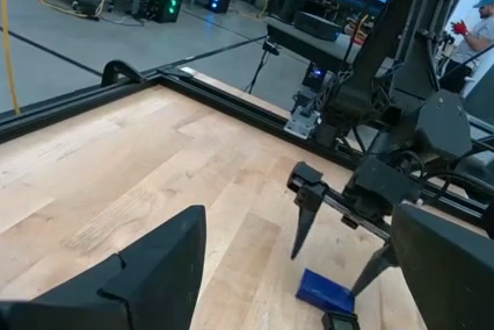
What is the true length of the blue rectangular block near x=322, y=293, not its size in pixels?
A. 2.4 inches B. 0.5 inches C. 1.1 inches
A. 2.4 inches
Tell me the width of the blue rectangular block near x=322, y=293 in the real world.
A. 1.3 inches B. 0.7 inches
A. 1.3 inches
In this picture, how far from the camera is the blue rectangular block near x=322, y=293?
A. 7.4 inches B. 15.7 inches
B. 15.7 inches
